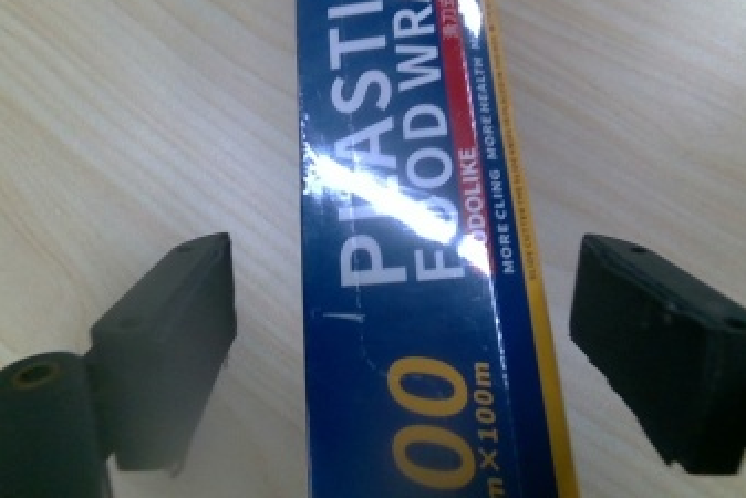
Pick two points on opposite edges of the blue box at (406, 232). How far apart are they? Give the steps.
Real span ≈ 4.8 cm
Endpoints: (303, 235), (533, 229)
Apparent span = √((533 − 303)² + (235 − 229)²) = 230 px
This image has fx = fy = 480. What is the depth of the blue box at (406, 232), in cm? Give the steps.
Depth = focal length × real span ÷ apparent span = 480 × 4.8 ÷ 230 = 10.0 cm
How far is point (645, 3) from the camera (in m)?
0.17
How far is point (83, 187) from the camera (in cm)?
16.2
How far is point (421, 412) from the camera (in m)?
0.09
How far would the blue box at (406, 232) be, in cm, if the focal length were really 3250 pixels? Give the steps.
Depth = focal length × real span ÷ apparent span = 3250 × 4.8 ÷ 230 = 67.8 cm
